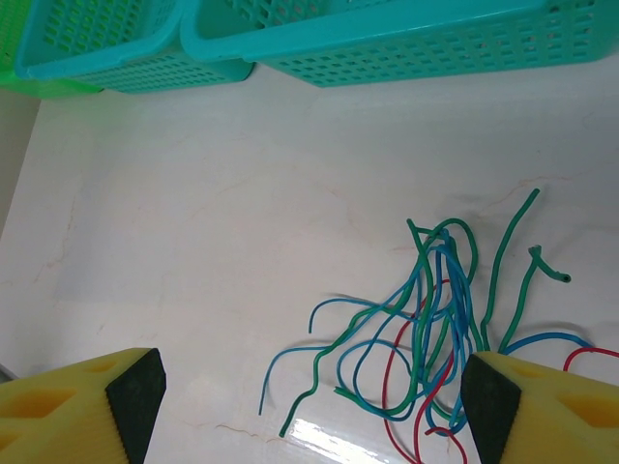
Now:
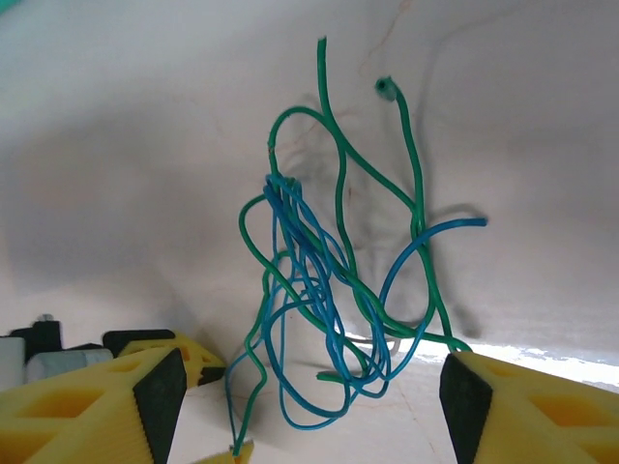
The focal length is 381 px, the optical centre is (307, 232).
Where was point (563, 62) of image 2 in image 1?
out of view
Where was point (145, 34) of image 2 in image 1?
[311, 138]
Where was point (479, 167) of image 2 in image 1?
[556, 309]
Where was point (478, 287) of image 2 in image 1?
hidden
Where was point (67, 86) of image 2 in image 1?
[226, 151]
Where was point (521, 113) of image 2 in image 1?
[595, 281]
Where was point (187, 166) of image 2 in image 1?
[311, 239]
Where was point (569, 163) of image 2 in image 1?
out of view
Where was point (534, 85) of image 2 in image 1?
[607, 265]
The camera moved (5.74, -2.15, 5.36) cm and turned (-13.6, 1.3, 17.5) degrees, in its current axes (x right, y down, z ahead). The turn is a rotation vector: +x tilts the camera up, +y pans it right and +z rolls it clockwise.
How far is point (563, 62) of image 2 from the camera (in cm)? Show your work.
In image 1: out of view, so can't triangulate
Depth by eye ≈ 12.2 cm
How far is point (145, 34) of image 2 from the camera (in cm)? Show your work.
In image 1: (311, 138)
Lens distortion: small
With the camera's turn undone = (311, 138) rotated by (13.6, -1.3, -17.5) degrees = (257, 40)
Shift in x = 257 - 145 = 112 px
Pixels from centre = 257 - 307 = -50 px
Depth = (focal length × move right - pixels from centre × move ahead) / shift = (381 × 5.74 - (-50) × 5.36) / 112 = (2186.94 - (-268)) / 112 = 2454.94 / 112 = 21.9 cm
